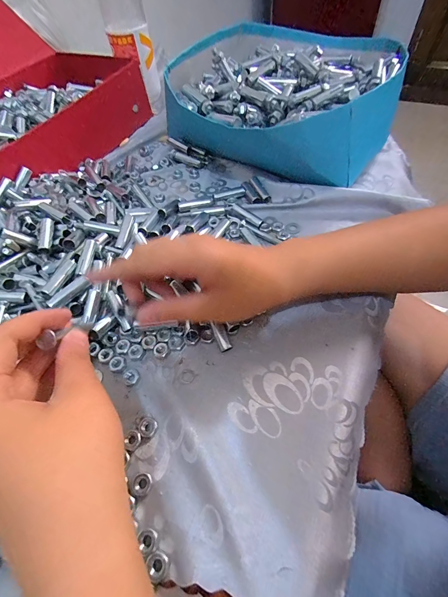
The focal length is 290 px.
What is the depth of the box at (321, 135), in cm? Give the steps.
Endpoints: (163, 86), (395, 114)
Actual size ≈ 32.0 cm
Apparent size = √((395 - 163)² + (114 - 86)²) = 234 px
Distance from the camera = focal length · actual size / apparent size = 290 · 32.0 / 234 = 39.7 cm
